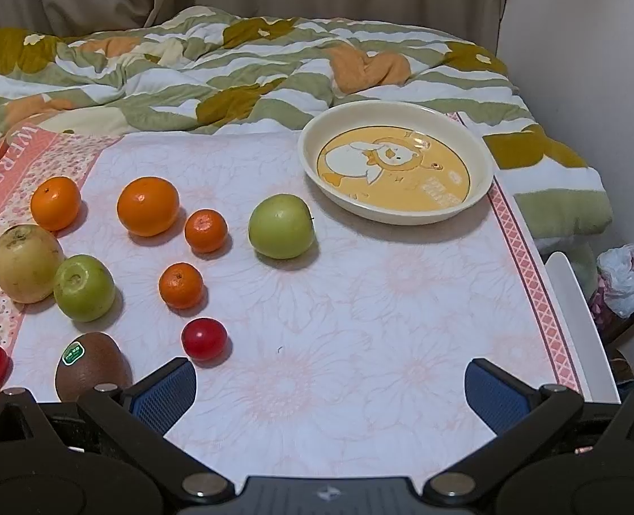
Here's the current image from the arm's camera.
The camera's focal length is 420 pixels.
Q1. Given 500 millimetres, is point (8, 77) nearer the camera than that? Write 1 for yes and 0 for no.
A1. 0

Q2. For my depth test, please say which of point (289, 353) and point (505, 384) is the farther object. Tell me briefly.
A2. My answer is point (289, 353).

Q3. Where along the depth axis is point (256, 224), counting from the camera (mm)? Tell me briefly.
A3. Point (256, 224) sits about 340 millimetres away.

